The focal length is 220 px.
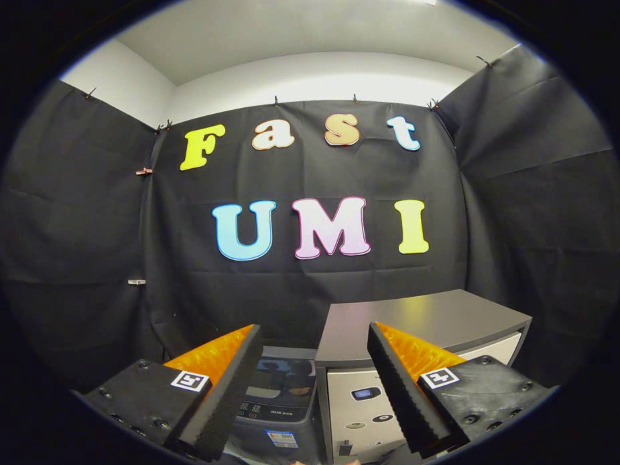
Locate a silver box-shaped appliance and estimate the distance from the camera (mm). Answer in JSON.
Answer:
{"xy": [417, 320], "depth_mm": 356}

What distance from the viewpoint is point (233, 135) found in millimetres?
1105

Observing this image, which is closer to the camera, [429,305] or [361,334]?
[361,334]

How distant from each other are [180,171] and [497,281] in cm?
180.8

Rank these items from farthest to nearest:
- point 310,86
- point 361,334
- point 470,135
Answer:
1. point 310,86
2. point 470,135
3. point 361,334

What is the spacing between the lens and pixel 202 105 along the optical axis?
1.183 metres

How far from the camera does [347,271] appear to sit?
3.212ft

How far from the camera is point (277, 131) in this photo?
1.101 metres

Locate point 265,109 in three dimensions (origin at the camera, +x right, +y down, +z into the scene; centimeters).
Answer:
(-28.2, -87.3, 113.7)

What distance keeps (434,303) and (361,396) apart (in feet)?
1.070

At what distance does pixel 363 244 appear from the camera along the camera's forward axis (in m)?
1.002

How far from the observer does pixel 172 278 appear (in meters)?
0.963

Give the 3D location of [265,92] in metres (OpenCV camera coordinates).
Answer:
(-0.305, -1.089, 1.169)

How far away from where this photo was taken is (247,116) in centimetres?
112.9

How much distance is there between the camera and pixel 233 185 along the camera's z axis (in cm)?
104.8

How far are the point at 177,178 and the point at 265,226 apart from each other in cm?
64.2

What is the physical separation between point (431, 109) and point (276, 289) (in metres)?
1.602

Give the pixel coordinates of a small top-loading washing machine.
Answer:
[277, 394]
